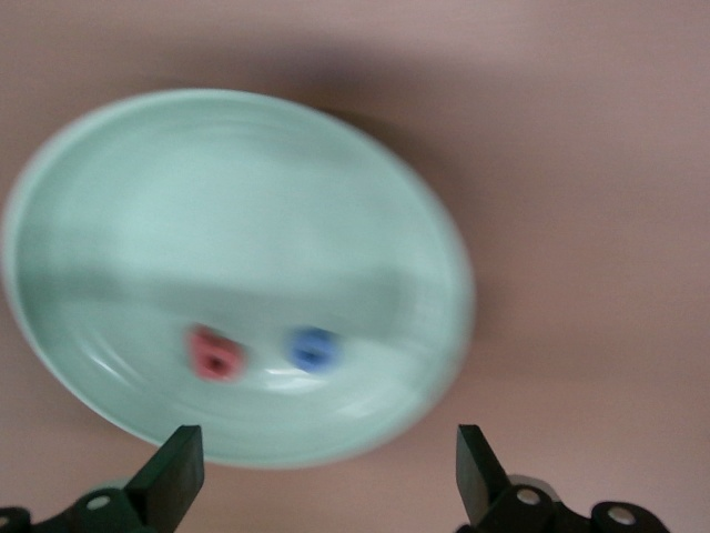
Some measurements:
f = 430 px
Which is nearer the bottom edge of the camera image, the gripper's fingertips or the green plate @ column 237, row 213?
the gripper's fingertips
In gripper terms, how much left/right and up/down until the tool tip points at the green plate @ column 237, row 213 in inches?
left 1.8, up 3.4
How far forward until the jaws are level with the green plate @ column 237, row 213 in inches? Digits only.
1.5
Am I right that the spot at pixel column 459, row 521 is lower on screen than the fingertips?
yes
